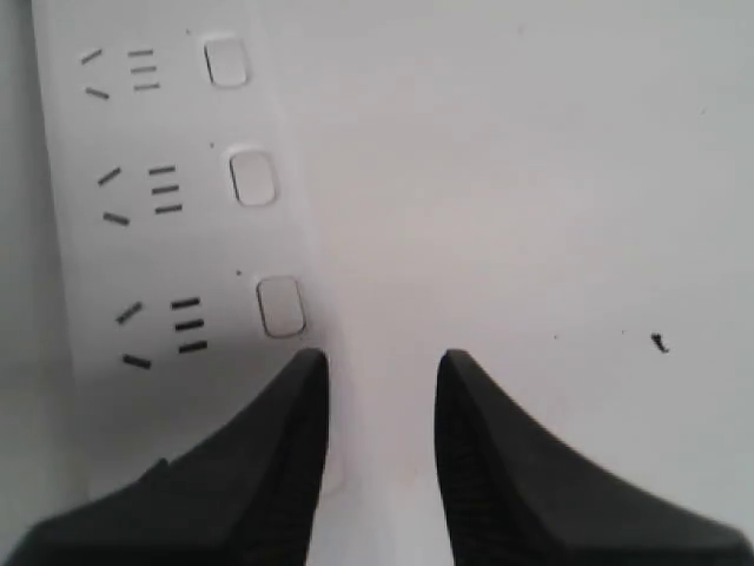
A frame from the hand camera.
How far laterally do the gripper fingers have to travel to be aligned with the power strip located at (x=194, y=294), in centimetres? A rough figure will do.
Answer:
It's 5 centimetres left.
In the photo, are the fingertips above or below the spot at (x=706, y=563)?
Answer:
The fingertips appear above the spot at (x=706, y=563) in the photo.
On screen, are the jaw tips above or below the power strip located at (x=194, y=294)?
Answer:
The jaw tips appear below the power strip located at (x=194, y=294) in the 2D image.
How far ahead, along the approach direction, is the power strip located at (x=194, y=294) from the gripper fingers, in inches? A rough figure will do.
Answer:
That'd be 2 inches.
